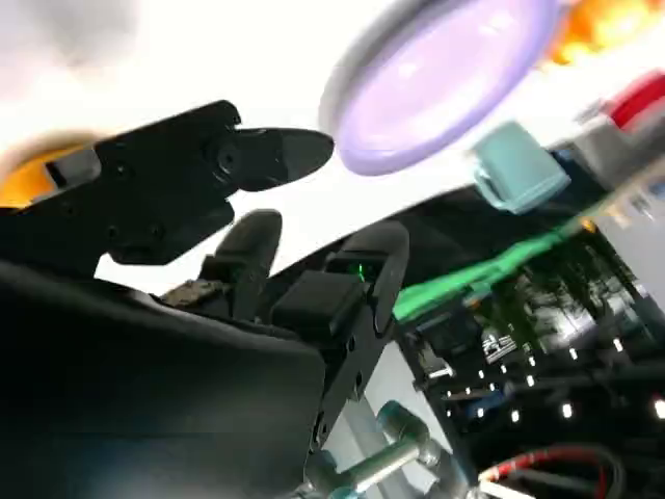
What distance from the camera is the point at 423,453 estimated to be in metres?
1.42

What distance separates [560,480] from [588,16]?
459.4 cm

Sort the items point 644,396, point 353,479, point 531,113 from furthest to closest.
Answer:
point 644,396 → point 353,479 → point 531,113

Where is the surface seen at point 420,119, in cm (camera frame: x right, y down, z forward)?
(8.2, -12.5, 38.0)

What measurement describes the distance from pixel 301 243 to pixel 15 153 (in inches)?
14.05

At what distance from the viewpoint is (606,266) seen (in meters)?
3.85

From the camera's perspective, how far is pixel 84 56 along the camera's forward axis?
18.4cm

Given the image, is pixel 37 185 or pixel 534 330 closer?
pixel 37 185

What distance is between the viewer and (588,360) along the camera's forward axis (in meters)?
4.11

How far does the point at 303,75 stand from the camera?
26.0 cm

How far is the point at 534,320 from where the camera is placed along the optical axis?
4.23 meters

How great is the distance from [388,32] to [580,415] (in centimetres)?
497.0

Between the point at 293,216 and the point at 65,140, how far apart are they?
254 millimetres

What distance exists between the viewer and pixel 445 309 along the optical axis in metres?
1.48

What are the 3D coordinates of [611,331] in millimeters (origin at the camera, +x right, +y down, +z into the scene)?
(2747, 770, 3975)

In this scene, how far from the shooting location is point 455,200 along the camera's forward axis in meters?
1.02

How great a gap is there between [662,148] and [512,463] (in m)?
3.57

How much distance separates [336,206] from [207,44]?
29.0 cm

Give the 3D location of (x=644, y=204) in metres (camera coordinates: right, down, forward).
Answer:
(1.662, -0.261, 2.147)

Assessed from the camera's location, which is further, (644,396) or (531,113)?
(644,396)

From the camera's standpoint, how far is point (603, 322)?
157.07 inches

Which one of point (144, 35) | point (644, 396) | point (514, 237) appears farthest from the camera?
point (644, 396)
